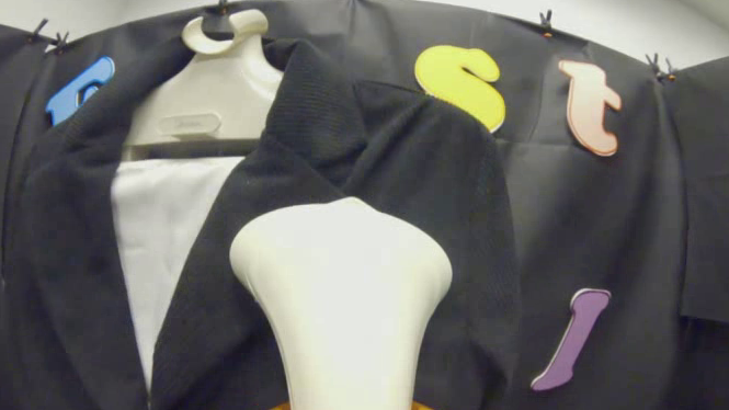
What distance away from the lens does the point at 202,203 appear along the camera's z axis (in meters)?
0.209

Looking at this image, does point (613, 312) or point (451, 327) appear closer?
point (451, 327)

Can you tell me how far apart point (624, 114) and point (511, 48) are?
333 millimetres

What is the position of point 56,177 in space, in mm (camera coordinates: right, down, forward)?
(-200, -35, 172)

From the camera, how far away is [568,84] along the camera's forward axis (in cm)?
69.1

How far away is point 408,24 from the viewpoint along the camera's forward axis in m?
0.708

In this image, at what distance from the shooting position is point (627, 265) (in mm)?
687

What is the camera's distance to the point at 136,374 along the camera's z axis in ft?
0.541

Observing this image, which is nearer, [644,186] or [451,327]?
[451,327]

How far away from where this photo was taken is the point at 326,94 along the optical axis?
0.213 meters

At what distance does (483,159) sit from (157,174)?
0.216 meters

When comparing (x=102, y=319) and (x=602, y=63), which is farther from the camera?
(x=602, y=63)

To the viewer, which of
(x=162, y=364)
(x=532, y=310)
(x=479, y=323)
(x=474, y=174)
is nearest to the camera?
(x=162, y=364)

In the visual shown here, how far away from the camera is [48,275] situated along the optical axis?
157mm

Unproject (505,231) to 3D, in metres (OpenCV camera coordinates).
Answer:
(0.088, 0.016, 0.211)

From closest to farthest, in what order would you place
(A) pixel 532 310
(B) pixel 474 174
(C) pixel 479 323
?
1. (C) pixel 479 323
2. (B) pixel 474 174
3. (A) pixel 532 310

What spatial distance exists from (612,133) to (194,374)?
0.911 m

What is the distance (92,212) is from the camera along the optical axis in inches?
7.42

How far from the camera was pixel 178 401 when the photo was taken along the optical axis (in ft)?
0.484

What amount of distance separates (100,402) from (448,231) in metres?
0.248

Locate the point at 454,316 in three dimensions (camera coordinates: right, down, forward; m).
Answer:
(0.050, 0.068, 0.182)

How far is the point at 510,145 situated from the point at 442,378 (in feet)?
2.041

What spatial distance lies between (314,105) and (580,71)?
792 mm
